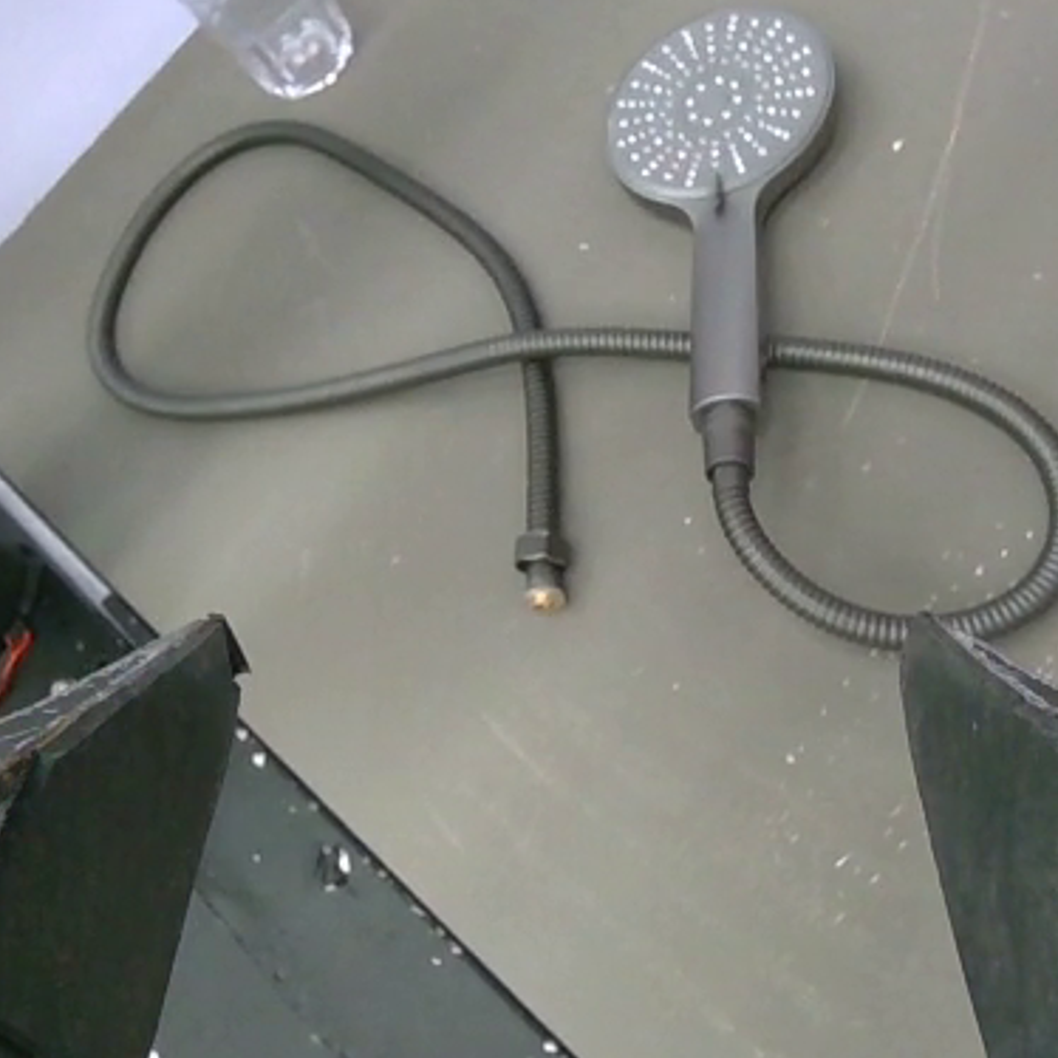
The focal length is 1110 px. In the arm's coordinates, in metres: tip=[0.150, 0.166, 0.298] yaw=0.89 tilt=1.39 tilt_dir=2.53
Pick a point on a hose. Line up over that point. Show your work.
Hose: pixel (538, 553)
Where the gripper would land: (855, 926)
Gap right in the image: about -0.115 m
Gap up in the image: about 0.153 m
Image right, in the arm's axes = (cos(yaw), sin(yaw)) = (cos(0.89), sin(0.89)) = (0.629, 0.777)
Image up, in the arm's axes = (-sin(yaw), cos(yaw)) = (-0.777, 0.629)
Move = gap right * image right + gap up * image up = -0.115 * (0.629, 0.777) + 0.153 * (-0.777, 0.629) = (-0.191, 0.007) m
Target = tip + move = (0.150, 0.166) + (-0.191, 0.007) = (-0.041, 0.173) m
Distance to move = sqrt((-0.191)^2 + 0.007^2) = 0.191 m
Already lined up (within 0.02 m)? 0.191 >= 0.02, so no
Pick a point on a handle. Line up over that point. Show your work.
Handle: pixel (728, 281)
Where the gripper would land: (855, 926)
Gap right in the image: about -0.024 m
Gap up in the image: about 0.271 m
Image right, in the arm's axes = (cos(yaw), sin(yaw)) = (cos(0.89), sin(0.89)) = (0.629, 0.777)
Image up, in the arm's axes = (-sin(yaw), cos(yaw)) = (-0.777, 0.629)
Move = gap right * image right + gap up * image up = -0.024 * (0.629, 0.777) + 0.271 * (-0.777, 0.629) = (-0.226, 0.152) m
Target = tip + move = (0.150, 0.166) + (-0.226, 0.152) = (-0.076, 0.318) m
Distance to move = sqrt((-0.226)^2 + 0.152^2) = 0.272 m
Already lined up (within 0.02 m)? 0.272 >= 0.02, so no
